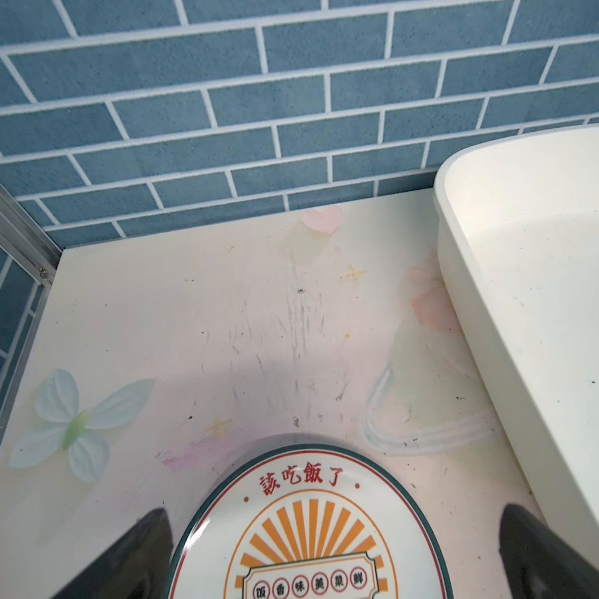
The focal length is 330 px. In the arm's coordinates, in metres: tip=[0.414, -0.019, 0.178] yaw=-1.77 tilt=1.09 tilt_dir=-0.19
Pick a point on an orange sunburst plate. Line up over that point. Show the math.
Orange sunburst plate: at (313, 539)
Going straight down, the gripper lands at: (336, 560)
Gap right in the picture ≈ -0.017 m
Gap up in the picture ≈ 0.012 m
Picture right, in the arm's axes = (cos(yaw), sin(yaw)) = (cos(-1.77), sin(-1.77)) = (-0.198, -0.980)
Picture up, in the arm's axes = (-sin(yaw), cos(yaw)) = (0.980, -0.198)
Move = gap right × picture right + gap up × picture up = -0.017 × (-0.198, -0.980) + 0.012 × (0.980, -0.198) = (0.015, 0.014) m
Goal = tip + move = (0.414, -0.019) + (0.015, 0.014) = (0.429, -0.005) m
Distance to move = √(0.015² + 0.014²) = 0.021 m
Lined up already (within 0.02 m)? 0.021 ≥ 0.02, so no
